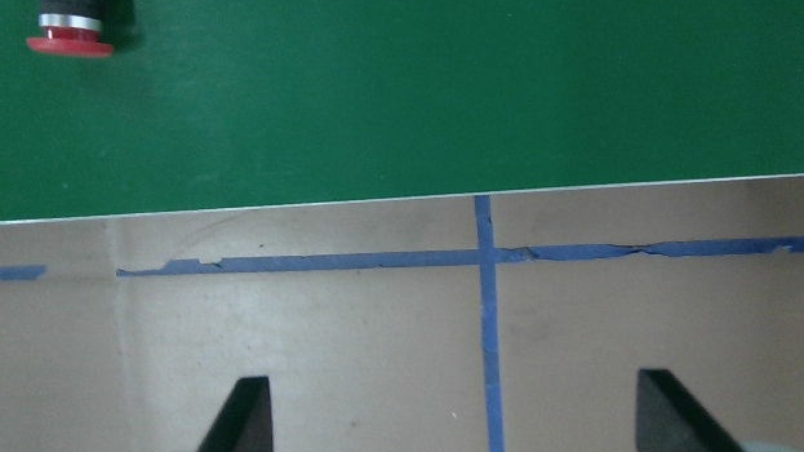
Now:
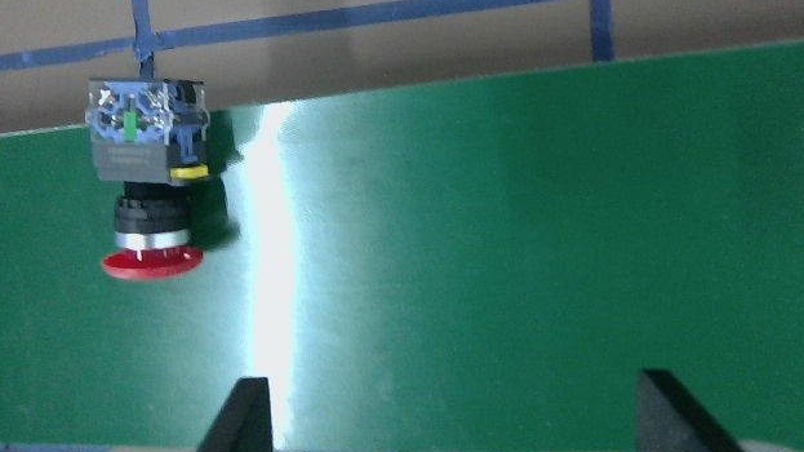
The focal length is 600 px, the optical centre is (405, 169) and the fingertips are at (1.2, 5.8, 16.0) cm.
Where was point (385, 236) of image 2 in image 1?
[259, 35]
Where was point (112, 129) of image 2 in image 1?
out of view
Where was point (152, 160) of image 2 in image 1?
out of view
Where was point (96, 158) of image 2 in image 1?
out of view
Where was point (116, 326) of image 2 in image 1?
[36, 107]
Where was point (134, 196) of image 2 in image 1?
out of view
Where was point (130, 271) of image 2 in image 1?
[48, 46]
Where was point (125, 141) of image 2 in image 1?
out of view
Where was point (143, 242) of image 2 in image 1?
[61, 20]
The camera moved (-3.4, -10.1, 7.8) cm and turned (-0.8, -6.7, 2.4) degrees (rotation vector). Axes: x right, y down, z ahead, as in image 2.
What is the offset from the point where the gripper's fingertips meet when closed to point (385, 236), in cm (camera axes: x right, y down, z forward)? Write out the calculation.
Match in image 1: (259, 35)
Lens distortion: small
Corrected for the turn = (259, 35) rotated by (0.8, 6.7, -2.4) degrees = (326, 34)
Disparity in y = 34 − 236 = -202 px
Pixels from centre = 34 − 169 = -135 px
Depth = (focal length × move down − pixels from centre × move ahead) ÷ disparity = (600 × (-10.1) − (-135) × 7.8) ÷ (-202) = (-6060 − (-1053)) ÷ (-202) = -5007 ÷ (-202) = 24.8 cm
Right of the camera = (x − centre x) × depth ÷ focal length = (385 − 405) × 24.8 ÷ 600 = -0.8 cm
Down from the camera = (y − centre y) × depth ÷ focal length = (236 − 169) × 24.8 ÷ 600 = 2.8 cm
Offset = (right, down, depth) − fingertips = (-0.8, 2.8, 24.8) − (1.2, 5.8, 16.0) = (-2.0, -3.0, 8.8) cm
Would closing now pinch that exact spot? no
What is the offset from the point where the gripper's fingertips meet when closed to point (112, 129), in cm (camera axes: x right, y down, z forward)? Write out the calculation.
Match in image 1: out of view, so can't triangulate
Depth by eye ≈ 23.8 cm
Right of the camera = (x − centre x) × depth ÷ focal length = (112 − 405) × 23.8 ÷ 600 = -11.6 cm
Down from the camera = (y − centre y) × depth ÷ focal length = (129 − 169) × 23.8 ÷ 600 = -1.6 cm
Offset = (right, down, depth) − fingertips = (-11.6, -1.6, 23.8) − (1.2, 5.8, 16.0) = (-12.8, -7.4, 7.8) cm
Would closing now pinch that exact spot? no
